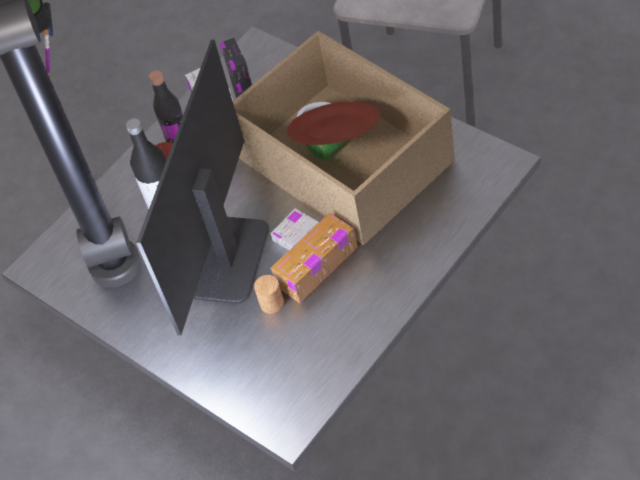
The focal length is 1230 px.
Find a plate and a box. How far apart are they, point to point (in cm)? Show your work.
Plate: pixel (333, 123), depth ≈ 270.6 cm
Box: pixel (236, 66), depth ≈ 278.4 cm
Gap in the image plane ≈ 25.7 cm
Depth gap = 278.4 - 270.6 = 7.8 cm
Distance = sqrt(gap in the image plane^2 + depth gap^2) = sqrt(25.7^2 + 7.8^2) = 26.9 cm
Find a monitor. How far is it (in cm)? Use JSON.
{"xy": [194, 210], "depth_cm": 247.6}
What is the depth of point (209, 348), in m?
2.556
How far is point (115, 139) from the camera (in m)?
4.160
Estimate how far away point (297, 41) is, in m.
4.313
